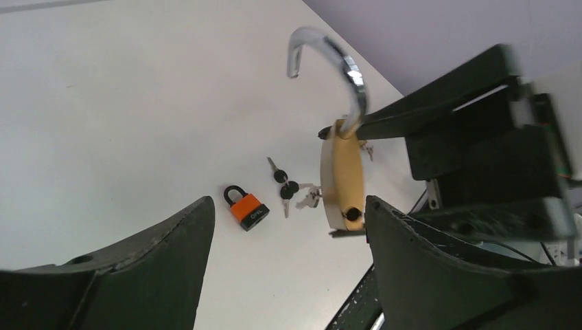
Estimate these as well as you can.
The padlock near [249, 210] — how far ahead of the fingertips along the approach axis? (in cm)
14.6

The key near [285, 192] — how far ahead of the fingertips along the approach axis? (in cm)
19.9

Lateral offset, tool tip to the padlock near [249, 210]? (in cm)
left 6.1

